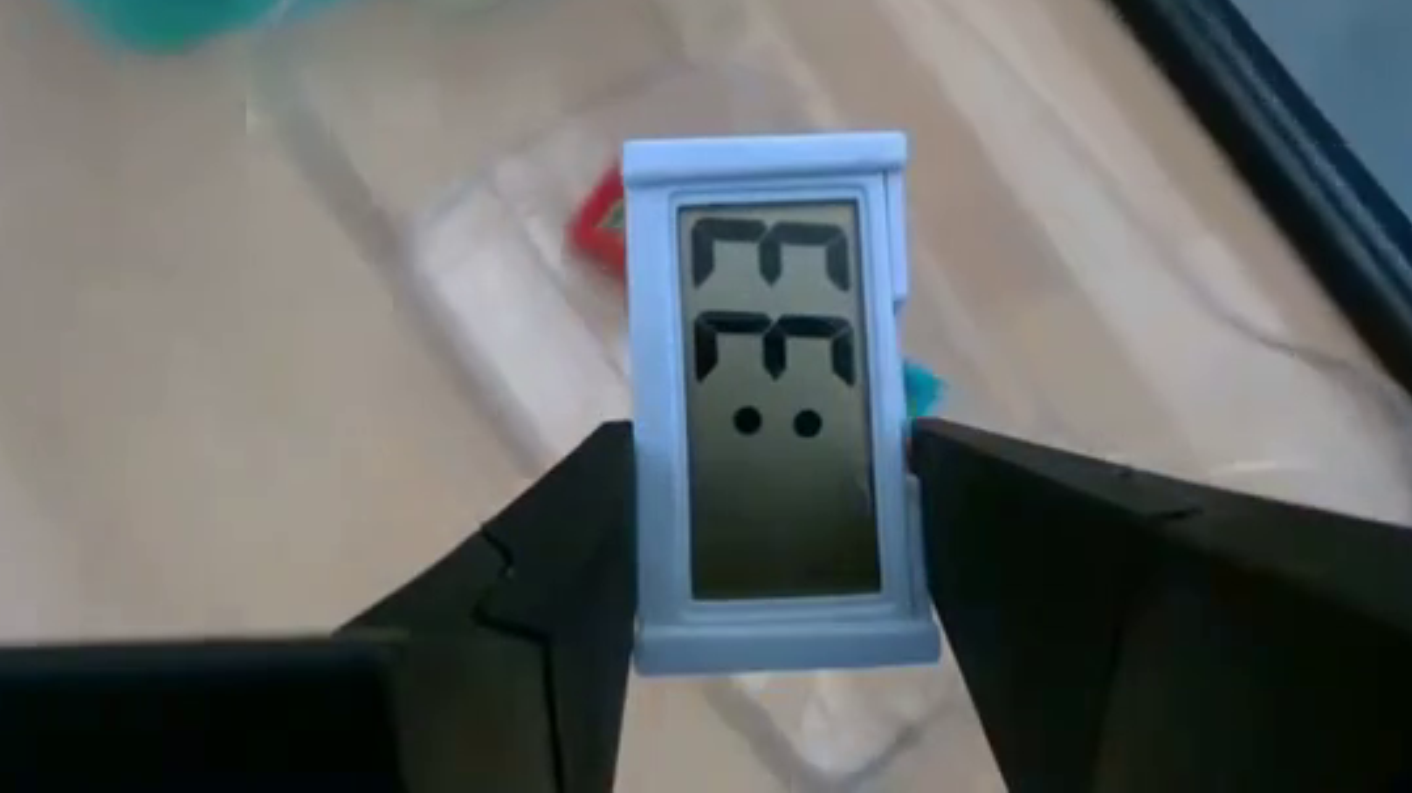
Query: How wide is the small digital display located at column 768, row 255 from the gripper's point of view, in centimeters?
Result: approx. 2.2 centimeters
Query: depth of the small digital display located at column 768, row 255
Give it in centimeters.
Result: approx. 10.4 centimeters
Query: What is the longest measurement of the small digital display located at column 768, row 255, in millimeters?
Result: approx. 46 millimeters
